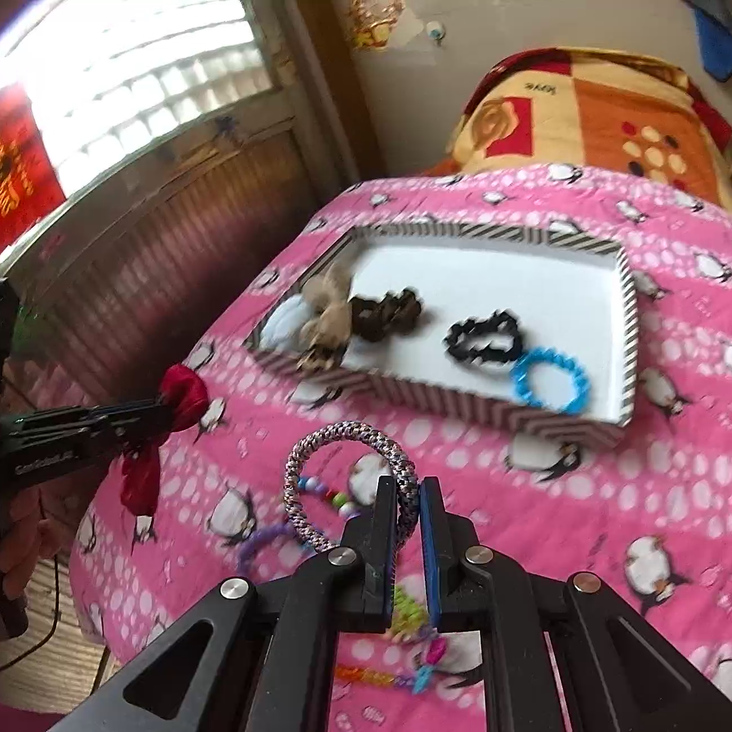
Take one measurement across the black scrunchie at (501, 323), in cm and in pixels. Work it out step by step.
Actual size ≈ 6.0 cm
Edge pixels: (447, 351), (520, 332)
Apparent size = √((520 − 447)² + (351 − 332)²) = 75 px
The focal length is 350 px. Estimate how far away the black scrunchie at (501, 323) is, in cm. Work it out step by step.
Depth = focal length × actual size ÷ apparent size = 350 × 6.0 ÷ 75 = 28.0 cm
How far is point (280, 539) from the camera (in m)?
0.218
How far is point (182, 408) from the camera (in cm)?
18.1
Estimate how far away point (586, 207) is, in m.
0.349
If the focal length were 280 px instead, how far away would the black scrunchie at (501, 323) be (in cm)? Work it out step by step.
Depth = focal length × actual size ÷ apparent size = 280 × 6.0 ÷ 75 = 22.4 cm
